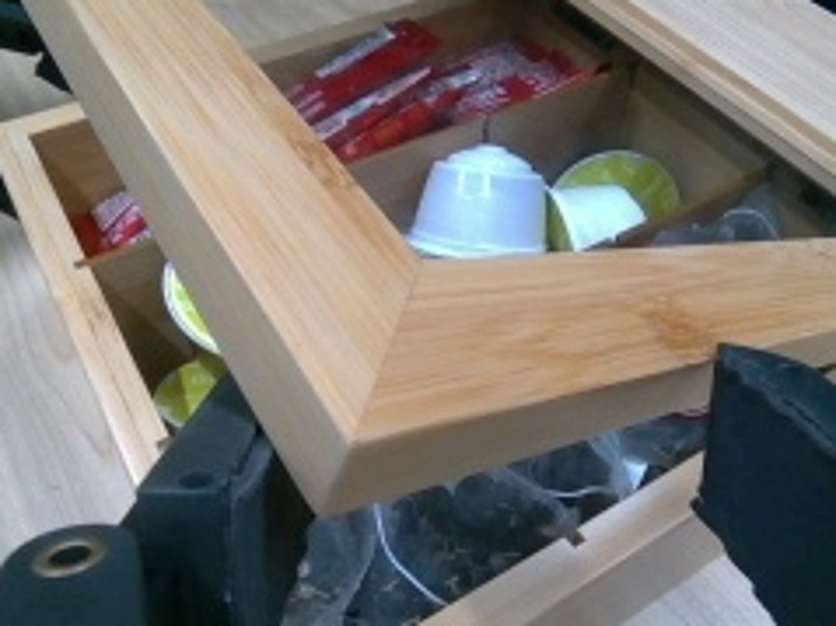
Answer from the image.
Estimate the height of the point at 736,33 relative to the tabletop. ~0.0 cm
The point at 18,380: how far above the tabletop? ~0.0 cm
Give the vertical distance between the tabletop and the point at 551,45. ~6.1 cm
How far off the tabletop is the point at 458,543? ~6.6 cm
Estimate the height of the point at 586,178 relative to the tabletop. ~5.6 cm
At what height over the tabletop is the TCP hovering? ~14.1 cm
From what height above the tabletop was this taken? ~23.3 cm
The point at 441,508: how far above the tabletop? ~6.4 cm
